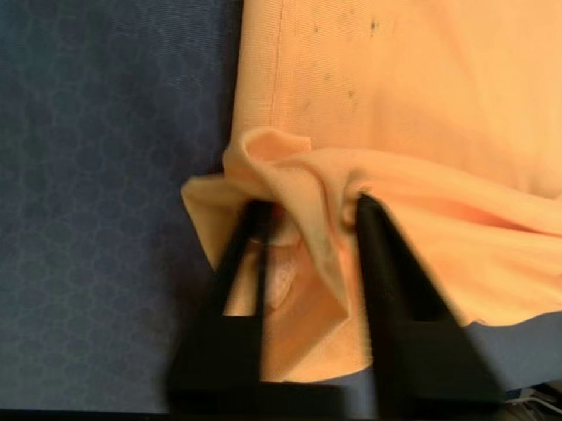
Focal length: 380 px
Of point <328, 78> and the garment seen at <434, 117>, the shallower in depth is point <328, 78>.
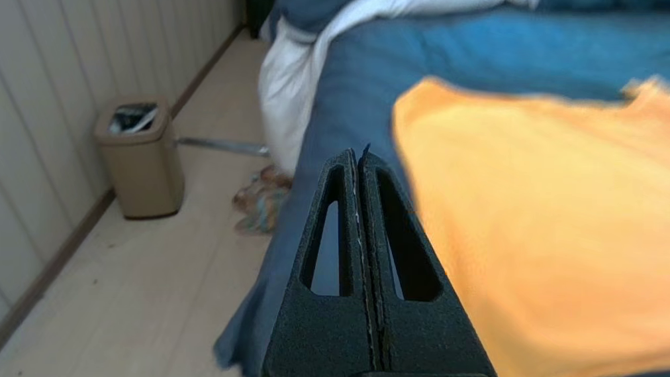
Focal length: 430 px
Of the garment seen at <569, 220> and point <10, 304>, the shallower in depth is the garment seen at <569, 220>.
